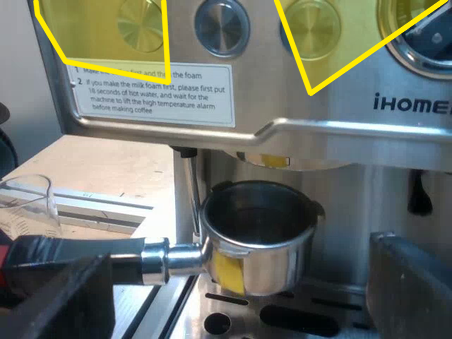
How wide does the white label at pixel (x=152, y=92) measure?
about 2.5cm

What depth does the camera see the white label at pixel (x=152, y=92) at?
about 17.1cm

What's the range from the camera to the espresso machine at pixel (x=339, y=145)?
about 16.1cm

